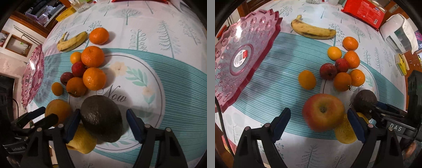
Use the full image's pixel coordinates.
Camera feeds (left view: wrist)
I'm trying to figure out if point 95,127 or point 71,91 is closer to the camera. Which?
point 95,127

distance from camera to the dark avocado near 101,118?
9 cm

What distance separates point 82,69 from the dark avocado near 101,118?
10 cm

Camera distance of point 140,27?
14 cm

